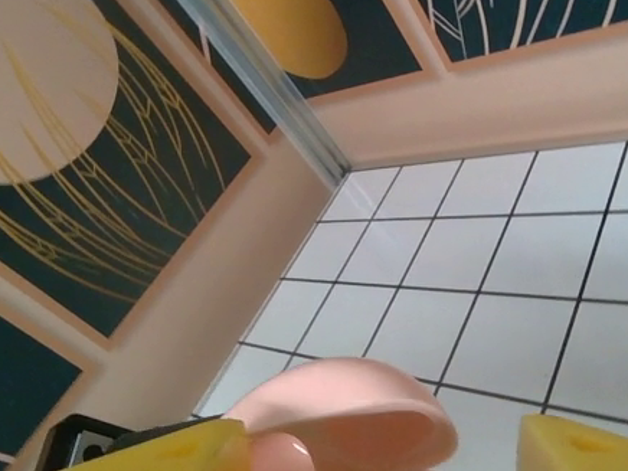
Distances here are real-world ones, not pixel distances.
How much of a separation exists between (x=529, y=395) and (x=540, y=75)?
347 mm

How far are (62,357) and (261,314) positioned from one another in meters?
0.23

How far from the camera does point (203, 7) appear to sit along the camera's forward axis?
753mm

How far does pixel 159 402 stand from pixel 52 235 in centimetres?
23.6

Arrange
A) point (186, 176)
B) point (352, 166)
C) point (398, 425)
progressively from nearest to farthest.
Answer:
point (398, 425) → point (186, 176) → point (352, 166)

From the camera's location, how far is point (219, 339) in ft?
2.48

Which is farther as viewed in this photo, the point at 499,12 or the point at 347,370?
the point at 499,12

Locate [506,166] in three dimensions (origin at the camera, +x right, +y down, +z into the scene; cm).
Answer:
(22.3, -8.0, 64.0)

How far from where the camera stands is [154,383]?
2.349ft

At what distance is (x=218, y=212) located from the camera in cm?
78.4

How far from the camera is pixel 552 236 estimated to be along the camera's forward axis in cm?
52.8

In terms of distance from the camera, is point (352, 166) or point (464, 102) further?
point (352, 166)

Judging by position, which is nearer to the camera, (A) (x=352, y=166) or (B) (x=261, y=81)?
(B) (x=261, y=81)

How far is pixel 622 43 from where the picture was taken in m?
0.52

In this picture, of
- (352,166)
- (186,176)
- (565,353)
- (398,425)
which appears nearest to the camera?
(398,425)

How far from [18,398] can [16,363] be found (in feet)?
0.12

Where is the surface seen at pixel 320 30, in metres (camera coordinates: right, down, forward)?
(0.009, -0.257, 0.716)

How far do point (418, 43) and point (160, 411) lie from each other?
0.54 m

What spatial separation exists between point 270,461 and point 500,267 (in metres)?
0.48

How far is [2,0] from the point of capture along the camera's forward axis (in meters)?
0.62

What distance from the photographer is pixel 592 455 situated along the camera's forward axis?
0.234 ft

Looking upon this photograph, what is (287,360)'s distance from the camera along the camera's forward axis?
2.115ft

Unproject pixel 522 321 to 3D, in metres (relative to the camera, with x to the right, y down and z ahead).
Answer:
(0.183, 0.076, 0.485)
